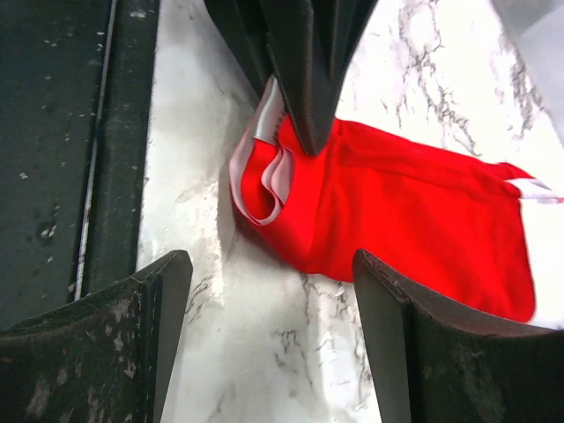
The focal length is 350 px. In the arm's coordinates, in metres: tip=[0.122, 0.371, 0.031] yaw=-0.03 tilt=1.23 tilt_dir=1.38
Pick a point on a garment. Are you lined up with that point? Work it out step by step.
Garment: at (435, 211)
Where the gripper would land if lowered vertically: (255, 267)
Offset right in the image ≈ 0.108 m
Offset up in the image ≈ 0.037 m
Image right, in the arm's axes = (cos(yaw), sin(yaw)) = (cos(-0.03), sin(-0.03)) = (1.000, -0.030)
Image up, in the arm's axes = (-sin(yaw), cos(yaw)) = (0.030, 1.000)
Move = offset right × image right + offset up × image up = 0.108 × (1.000, -0.030) + 0.037 × (0.030, 1.000) = (0.109, 0.034) m
Goal = tip + move = (0.122, 0.371) + (0.109, 0.034) = (0.231, 0.405) m
Length of the move = √(0.109² + 0.034²) = 0.114 m
Lined up (within 0.02 m)? 0.114 ≥ 0.02, so no
